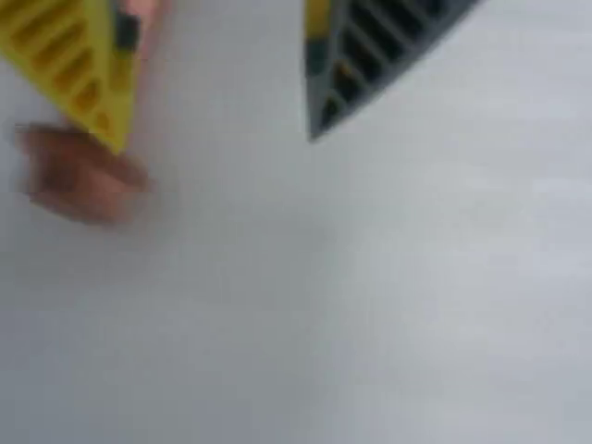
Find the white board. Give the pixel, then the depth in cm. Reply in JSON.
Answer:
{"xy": [388, 297], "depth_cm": 16.1}

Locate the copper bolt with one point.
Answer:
[81, 178]

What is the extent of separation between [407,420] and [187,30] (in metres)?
0.17

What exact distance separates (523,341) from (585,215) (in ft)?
0.17

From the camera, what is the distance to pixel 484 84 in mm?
155

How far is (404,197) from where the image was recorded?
0.16 m

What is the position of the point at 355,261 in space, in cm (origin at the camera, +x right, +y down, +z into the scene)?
(2.3, 1.5, 16.0)

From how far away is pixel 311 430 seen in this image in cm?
16.6

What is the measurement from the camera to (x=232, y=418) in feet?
0.54

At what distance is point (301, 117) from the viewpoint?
0.510ft

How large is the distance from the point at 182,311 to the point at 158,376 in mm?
27

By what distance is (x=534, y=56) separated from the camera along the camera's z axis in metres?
0.15

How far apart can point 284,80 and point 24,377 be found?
0.15 m

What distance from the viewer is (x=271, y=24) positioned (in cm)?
15.2

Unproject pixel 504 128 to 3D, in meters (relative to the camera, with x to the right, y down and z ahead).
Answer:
(0.077, -0.035, 0.155)

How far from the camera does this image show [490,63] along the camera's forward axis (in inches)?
6.07
